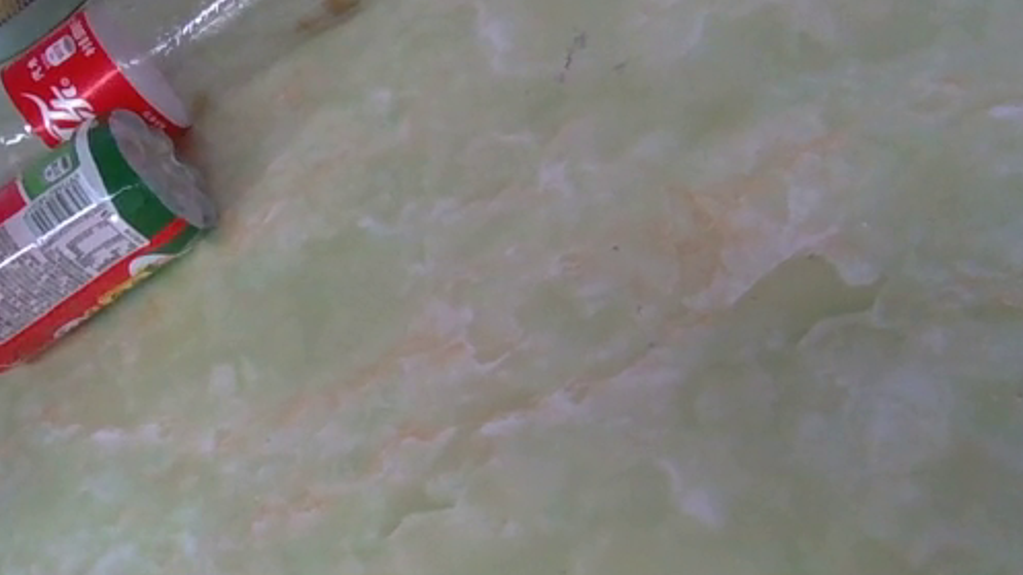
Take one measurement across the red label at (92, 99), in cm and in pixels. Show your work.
Physical span ≈ 4.5 cm
Endpoints: (45, 141), (123, 74)
Span in pixels = √((123 - 45)² + (141 - 74)²) = 103 px
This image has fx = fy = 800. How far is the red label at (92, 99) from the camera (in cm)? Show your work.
Distance = focal length · physical span / span in pixels = 800 · 4.5 / 103 = 35.0 cm
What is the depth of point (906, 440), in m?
0.245
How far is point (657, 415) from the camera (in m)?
0.271
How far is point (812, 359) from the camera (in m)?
0.262
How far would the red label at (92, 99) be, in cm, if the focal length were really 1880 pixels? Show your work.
Distance = focal length · physical span / span in pixels = 1880 · 4.5 / 103 = 82.1 cm
